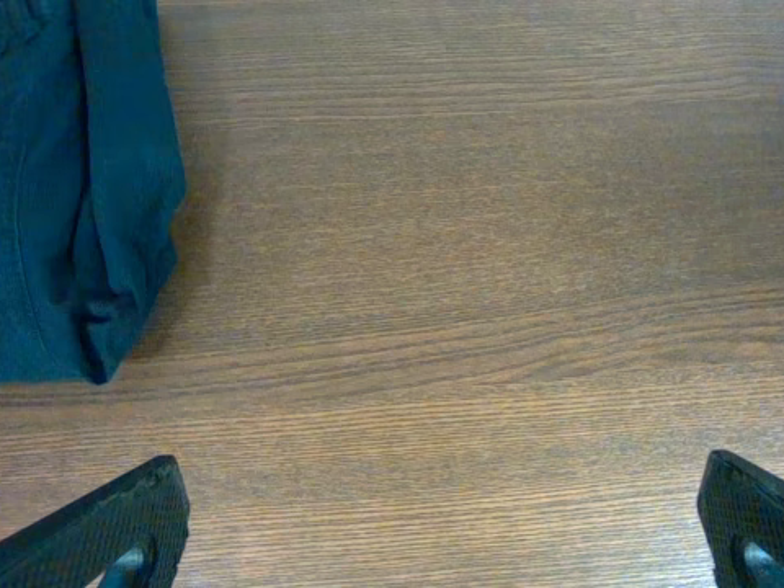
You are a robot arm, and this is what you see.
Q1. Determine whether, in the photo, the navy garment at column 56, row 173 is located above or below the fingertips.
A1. above

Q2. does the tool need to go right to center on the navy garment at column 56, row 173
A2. no

